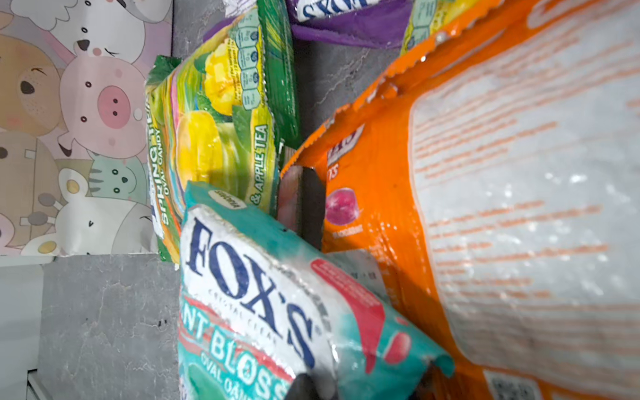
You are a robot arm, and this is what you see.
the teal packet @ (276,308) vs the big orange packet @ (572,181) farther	the teal packet
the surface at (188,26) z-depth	0.27 meters
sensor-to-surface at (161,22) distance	0.28 meters
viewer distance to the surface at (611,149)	0.05 meters
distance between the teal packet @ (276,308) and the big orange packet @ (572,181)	0.08 meters
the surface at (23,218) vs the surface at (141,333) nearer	the surface at (23,218)
